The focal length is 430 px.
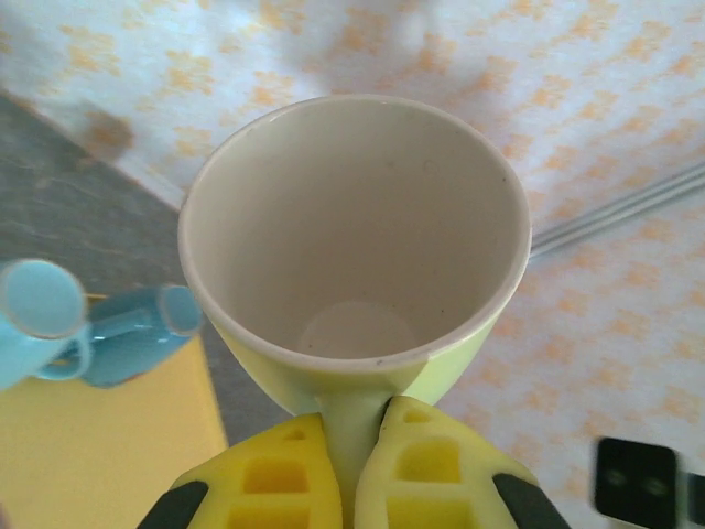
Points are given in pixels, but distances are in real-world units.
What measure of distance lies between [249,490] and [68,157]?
1.769 feet

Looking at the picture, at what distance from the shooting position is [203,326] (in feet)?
1.867

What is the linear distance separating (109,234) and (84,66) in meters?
0.178

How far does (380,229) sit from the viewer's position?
0.143 m

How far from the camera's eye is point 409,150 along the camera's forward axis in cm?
12.4

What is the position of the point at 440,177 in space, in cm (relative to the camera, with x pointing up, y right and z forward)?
(2.5, 2.6, 12.3)

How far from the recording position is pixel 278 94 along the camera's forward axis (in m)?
0.521

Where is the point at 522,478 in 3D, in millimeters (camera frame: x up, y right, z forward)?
(-31, 26, 63)

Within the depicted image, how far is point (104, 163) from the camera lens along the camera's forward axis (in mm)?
531

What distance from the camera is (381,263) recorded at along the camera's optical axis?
15.0 centimetres

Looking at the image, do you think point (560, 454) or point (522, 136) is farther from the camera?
point (560, 454)

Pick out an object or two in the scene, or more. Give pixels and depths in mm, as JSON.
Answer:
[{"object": "mug", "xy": [353, 254], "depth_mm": 150}]

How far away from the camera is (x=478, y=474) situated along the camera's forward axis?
0.063 meters

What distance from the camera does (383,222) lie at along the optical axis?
0.141 meters

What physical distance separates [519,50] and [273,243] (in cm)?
53.1

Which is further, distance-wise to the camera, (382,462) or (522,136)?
(522,136)

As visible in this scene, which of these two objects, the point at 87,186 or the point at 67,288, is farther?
the point at 87,186

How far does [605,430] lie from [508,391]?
0.158m
